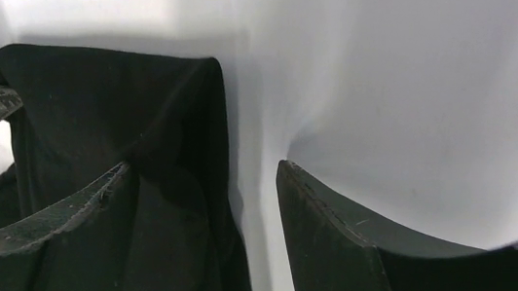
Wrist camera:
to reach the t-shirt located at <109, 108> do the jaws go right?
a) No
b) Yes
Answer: a
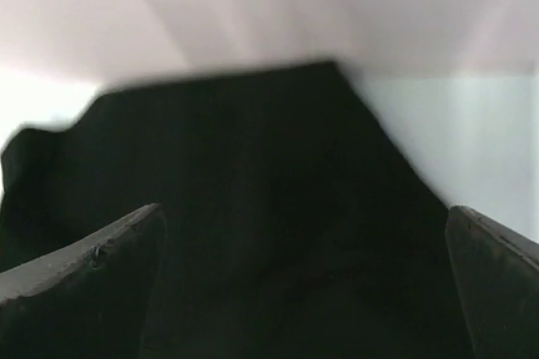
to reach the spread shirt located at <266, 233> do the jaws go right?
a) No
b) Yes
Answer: a
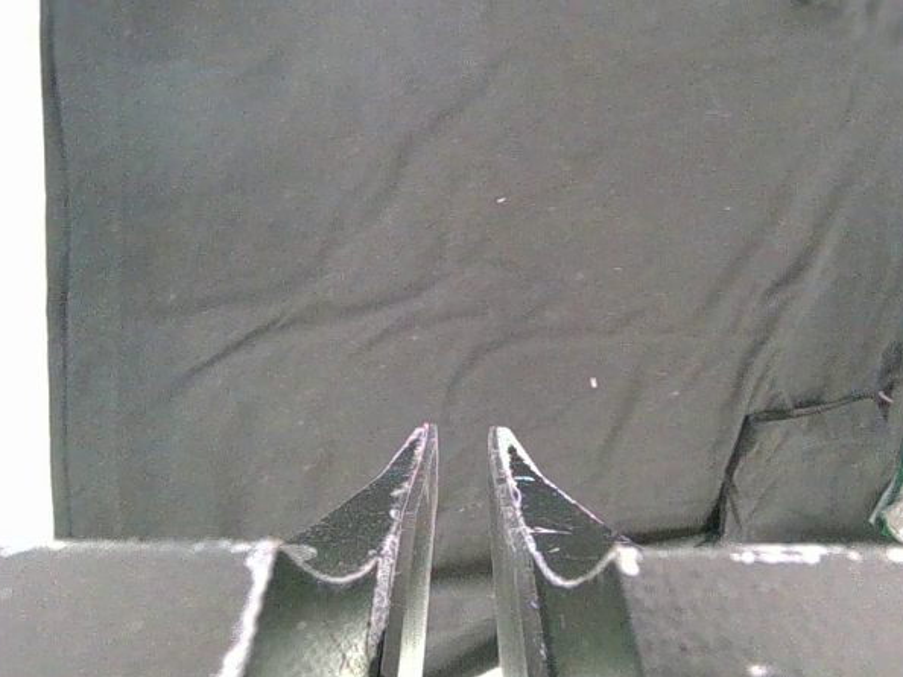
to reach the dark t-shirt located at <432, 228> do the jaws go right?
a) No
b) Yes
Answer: a
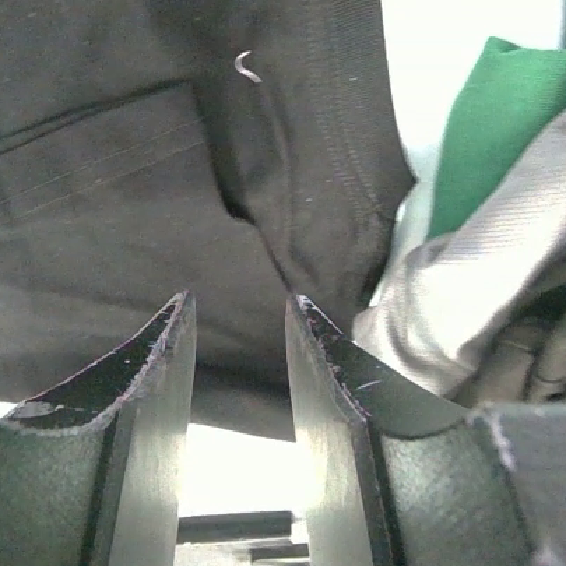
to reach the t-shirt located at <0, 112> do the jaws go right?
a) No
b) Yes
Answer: a
